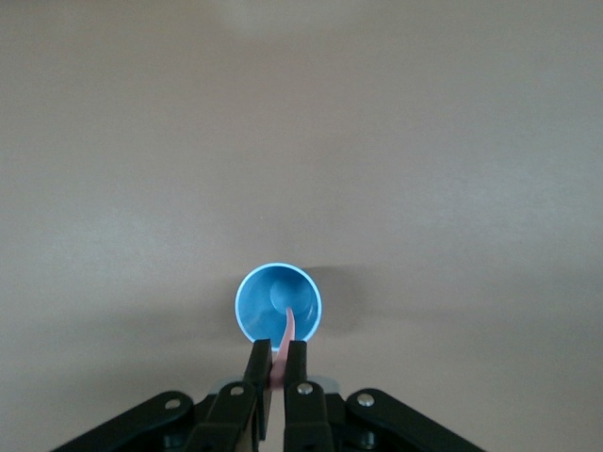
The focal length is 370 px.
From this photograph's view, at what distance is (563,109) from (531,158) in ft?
0.23

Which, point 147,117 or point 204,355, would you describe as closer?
point 204,355

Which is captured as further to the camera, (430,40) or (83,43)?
(83,43)

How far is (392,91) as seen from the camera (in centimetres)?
43.6

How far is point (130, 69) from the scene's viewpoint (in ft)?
1.53

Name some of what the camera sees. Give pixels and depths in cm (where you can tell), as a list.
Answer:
- blue cup [265,293]: 40.0 cm
- chopstick [287,333]

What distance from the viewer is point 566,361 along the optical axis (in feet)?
1.30

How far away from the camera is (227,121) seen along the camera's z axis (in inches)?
17.71

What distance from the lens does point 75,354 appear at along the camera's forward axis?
44.4 centimetres

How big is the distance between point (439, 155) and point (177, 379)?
0.41m

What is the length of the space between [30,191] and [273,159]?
0.32m

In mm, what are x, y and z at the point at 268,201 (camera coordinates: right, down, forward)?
(-42, -32, 438)

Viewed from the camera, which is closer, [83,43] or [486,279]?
[486,279]

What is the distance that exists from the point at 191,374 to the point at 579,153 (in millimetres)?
517

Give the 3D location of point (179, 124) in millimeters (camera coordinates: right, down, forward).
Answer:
(-156, -129, 455)

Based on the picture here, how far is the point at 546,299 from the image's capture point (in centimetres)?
40.3

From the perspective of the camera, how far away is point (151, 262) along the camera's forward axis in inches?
17.50

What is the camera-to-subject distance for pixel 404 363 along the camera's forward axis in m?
0.41
